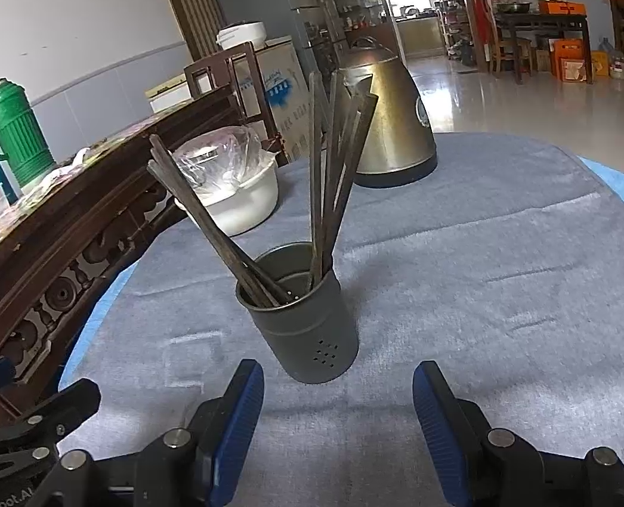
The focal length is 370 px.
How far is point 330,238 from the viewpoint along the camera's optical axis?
0.823 feet

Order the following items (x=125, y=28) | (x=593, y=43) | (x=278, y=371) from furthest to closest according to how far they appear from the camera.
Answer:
(x=593, y=43) → (x=125, y=28) → (x=278, y=371)

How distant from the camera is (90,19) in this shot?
1459 mm

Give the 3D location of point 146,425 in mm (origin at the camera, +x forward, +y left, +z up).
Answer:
(324, 175, -176)

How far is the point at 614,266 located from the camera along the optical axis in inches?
11.47

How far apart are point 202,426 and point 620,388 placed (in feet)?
0.975

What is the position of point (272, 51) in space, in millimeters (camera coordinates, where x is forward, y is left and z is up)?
(2107, 267, 1304)

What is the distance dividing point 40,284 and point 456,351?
60.0 cm

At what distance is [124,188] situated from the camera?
65.4 cm

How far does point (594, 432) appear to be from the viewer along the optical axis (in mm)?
184

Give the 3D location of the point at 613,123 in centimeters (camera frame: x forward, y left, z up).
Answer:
(189.3, -218.8, 100.1)

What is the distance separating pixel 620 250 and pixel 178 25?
2797 millimetres

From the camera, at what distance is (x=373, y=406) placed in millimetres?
277

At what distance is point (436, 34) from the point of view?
407.5 centimetres

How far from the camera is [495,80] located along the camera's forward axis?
3318 mm

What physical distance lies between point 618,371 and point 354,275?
29.8 cm

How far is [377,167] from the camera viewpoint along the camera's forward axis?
0.561 m

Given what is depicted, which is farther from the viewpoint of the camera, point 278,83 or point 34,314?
point 278,83

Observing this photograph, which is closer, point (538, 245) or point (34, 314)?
point (538, 245)

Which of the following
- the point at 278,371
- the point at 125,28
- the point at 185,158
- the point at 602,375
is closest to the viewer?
the point at 602,375

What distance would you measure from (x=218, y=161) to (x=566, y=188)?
0.514 metres

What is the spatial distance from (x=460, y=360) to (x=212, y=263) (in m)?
0.391

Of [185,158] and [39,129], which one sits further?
[39,129]
